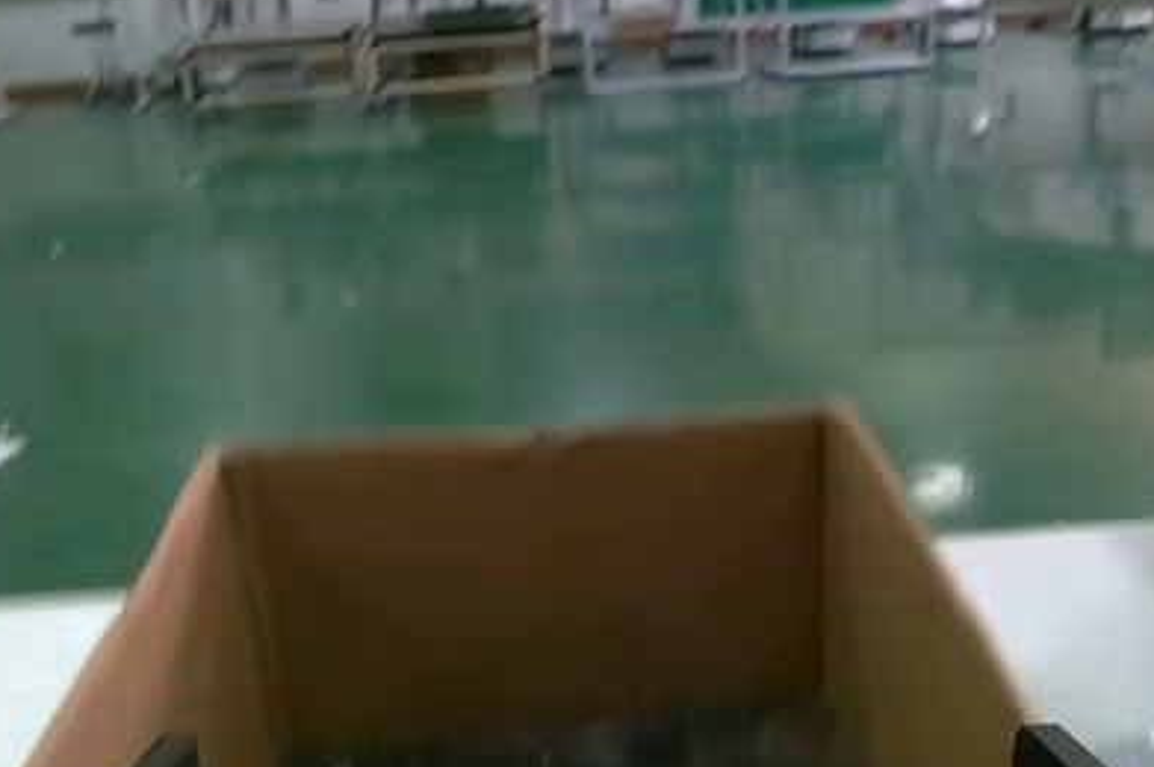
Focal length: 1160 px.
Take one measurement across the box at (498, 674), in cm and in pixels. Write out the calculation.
Real span ≈ 25.3 cm
Opposite edges: (95, 653), (1020, 703)
Span in pixels = sqrt((1020 - 95)^2 + (703 - 653)^2) = 926 px
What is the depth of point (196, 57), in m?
6.490
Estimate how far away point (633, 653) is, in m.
0.472
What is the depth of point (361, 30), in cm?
644.5
